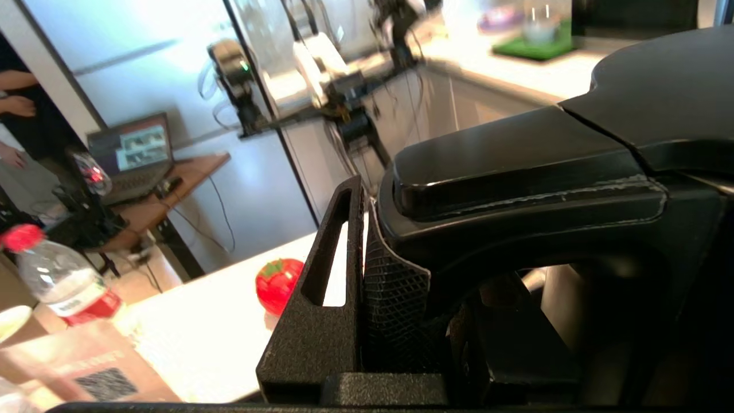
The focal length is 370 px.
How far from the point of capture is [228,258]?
191.8 centimetres

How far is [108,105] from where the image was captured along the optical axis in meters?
1.44

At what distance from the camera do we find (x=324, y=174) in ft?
6.09

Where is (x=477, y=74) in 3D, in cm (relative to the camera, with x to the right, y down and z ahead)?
(35.0, -42.1, 115.6)

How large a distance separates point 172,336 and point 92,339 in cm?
19.5

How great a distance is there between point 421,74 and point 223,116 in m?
0.84

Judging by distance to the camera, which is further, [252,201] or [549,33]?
[252,201]

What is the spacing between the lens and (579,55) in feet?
3.29

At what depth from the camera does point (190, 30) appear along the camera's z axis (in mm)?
1391

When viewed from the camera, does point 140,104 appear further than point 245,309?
Yes

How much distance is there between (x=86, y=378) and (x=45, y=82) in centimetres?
147.3

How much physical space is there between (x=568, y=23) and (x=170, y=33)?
53.14 inches

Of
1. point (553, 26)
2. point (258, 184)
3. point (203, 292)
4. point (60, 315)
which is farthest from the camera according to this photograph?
point (258, 184)

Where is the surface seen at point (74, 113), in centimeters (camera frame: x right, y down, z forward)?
(-112.0, -37.1, 142.3)

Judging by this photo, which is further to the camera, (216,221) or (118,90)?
(216,221)

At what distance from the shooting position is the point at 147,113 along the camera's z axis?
4.873 feet

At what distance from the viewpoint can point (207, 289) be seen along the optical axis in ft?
1.94

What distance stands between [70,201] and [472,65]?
3.932 feet

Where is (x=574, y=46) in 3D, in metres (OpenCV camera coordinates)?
(0.577, -0.451, 1.019)

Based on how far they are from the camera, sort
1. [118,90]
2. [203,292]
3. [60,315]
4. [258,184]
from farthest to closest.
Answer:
[258,184]
[118,90]
[203,292]
[60,315]

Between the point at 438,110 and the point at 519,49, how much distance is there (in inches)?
20.23

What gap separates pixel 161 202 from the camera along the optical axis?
1.10 m

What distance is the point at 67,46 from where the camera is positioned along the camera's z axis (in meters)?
1.31
